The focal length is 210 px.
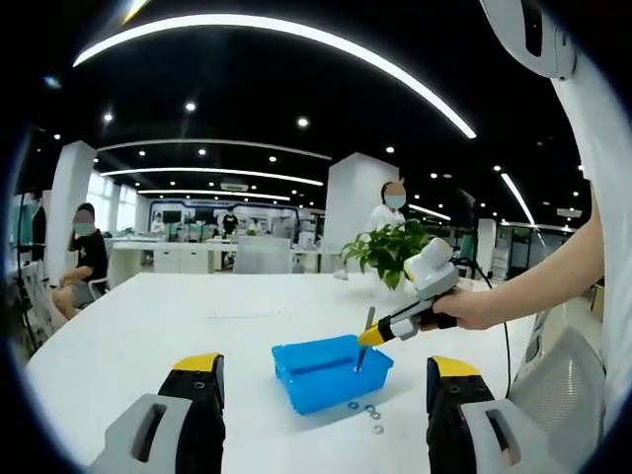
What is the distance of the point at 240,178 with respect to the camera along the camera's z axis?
15.096 ft

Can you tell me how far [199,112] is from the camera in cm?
200.9

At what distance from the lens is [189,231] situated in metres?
4.254

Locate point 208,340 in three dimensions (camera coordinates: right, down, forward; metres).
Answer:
(-0.261, 0.181, 0.379)

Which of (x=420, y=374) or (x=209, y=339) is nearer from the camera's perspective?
(x=420, y=374)

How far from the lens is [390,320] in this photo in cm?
29.3

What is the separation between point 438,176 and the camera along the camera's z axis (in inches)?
143.86

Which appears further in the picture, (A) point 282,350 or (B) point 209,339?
(B) point 209,339

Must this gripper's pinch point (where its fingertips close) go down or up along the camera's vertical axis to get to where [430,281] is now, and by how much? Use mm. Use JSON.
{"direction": "up", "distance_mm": 25}

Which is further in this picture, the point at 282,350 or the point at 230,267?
the point at 230,267

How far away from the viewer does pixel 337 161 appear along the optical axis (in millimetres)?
3847

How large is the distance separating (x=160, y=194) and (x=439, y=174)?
22.427 ft

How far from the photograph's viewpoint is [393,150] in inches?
123.28

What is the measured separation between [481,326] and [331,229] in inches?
144.66

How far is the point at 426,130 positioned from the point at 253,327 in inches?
124.94

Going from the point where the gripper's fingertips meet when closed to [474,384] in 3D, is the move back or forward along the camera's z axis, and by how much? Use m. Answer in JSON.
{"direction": "back", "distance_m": 0.054}

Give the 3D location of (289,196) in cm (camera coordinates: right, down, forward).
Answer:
(-95.1, -154.8, 501.2)

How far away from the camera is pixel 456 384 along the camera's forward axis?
0.066 m

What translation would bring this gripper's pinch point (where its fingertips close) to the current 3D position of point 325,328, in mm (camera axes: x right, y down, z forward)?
(-10, 128, 416)

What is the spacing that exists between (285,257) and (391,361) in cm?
149.7

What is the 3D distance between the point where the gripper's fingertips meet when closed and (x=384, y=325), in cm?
19.6

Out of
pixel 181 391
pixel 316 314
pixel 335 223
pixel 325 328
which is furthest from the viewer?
pixel 335 223

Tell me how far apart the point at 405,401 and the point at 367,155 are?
3.726m

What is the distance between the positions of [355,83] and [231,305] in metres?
2.442

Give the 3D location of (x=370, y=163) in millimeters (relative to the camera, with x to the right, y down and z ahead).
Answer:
(755, -1657, 3345)

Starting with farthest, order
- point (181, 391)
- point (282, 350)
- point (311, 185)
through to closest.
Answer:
point (311, 185), point (282, 350), point (181, 391)

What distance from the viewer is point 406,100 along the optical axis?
71.66 inches
